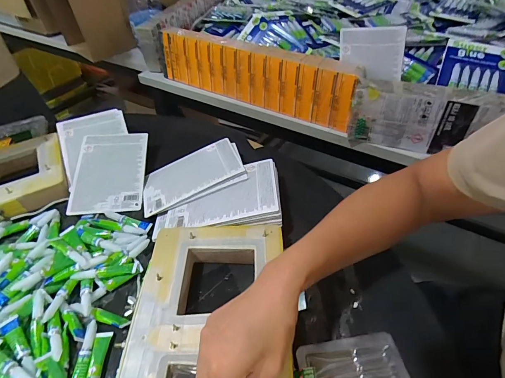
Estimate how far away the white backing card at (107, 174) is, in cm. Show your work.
Endpoints: (74, 174), (145, 174)
Physical size ≈ 12.4 cm
Apparent size = 145 − 74 = 71 px
Focal length ≈ 310 px
Distance from the camera = focal length × physical size ÷ apparent size = 310 × 12.4 ÷ 71 = 54.1 cm
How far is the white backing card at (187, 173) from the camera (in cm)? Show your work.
Endpoints: (143, 200), (239, 154)
Physical size ≈ 17.8 cm
Apparent size = √((239 − 143)² + (200 − 154)²) = 106 px
Distance from the camera = focal length × physical size ÷ apparent size = 310 × 17.8 ÷ 106 = 52.1 cm
